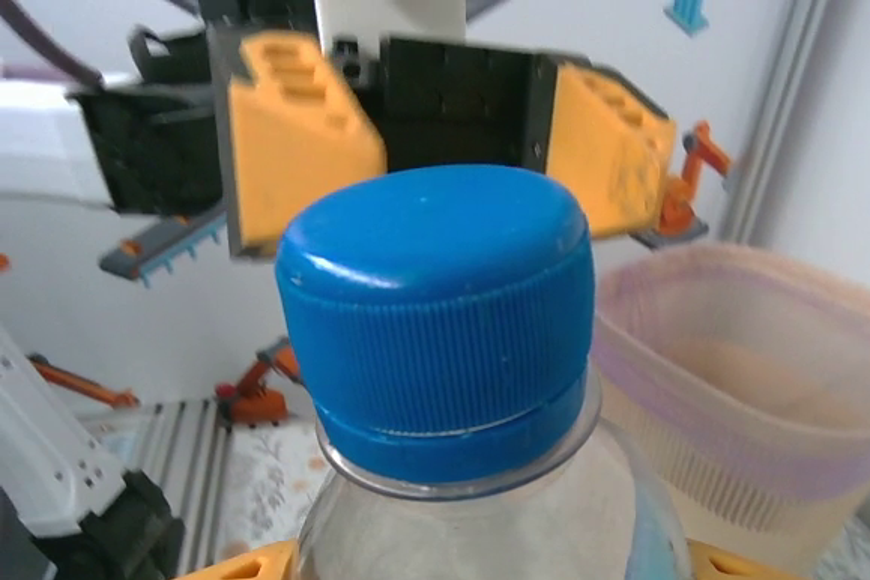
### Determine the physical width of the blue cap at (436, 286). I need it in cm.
2.9

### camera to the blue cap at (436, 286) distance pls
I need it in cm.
4.8

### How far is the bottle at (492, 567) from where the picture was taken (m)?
0.060

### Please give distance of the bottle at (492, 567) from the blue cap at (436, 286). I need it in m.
0.030

